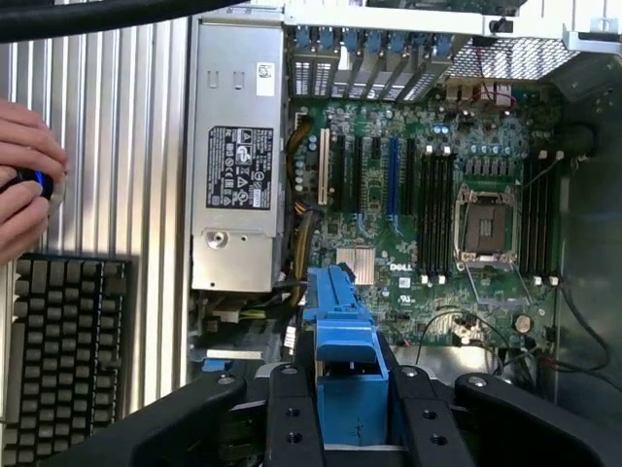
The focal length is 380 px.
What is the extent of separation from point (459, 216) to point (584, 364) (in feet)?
0.682

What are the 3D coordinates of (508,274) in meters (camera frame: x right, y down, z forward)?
(0.241, 0.045, 0.463)

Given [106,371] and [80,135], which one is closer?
[106,371]

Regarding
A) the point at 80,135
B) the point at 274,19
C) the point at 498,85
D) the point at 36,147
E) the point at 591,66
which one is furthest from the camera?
the point at 80,135

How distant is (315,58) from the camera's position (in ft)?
1.127

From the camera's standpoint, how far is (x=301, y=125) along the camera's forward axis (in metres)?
0.383

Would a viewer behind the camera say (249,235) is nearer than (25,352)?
Yes

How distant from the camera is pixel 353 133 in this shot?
451 mm

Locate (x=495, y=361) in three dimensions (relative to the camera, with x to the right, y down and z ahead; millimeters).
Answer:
(232, 156, 478)

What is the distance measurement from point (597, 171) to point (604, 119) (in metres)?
0.054

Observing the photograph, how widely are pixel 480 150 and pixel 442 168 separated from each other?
0.172ft

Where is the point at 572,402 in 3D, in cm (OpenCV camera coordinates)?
(30.1, 18.9, 43.4)

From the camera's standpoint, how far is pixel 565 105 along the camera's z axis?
452 millimetres

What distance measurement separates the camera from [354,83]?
0.402m

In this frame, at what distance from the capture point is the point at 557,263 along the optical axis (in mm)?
459

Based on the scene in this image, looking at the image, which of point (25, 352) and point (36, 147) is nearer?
point (36, 147)

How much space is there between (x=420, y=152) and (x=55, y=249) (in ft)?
1.493

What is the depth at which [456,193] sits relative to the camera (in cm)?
45.7

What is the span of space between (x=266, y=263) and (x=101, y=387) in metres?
0.285

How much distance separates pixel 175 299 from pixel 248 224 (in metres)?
0.218

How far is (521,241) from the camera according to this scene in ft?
1.506

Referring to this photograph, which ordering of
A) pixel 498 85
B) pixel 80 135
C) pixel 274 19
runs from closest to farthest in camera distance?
pixel 274 19
pixel 498 85
pixel 80 135

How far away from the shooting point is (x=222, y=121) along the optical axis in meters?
0.297
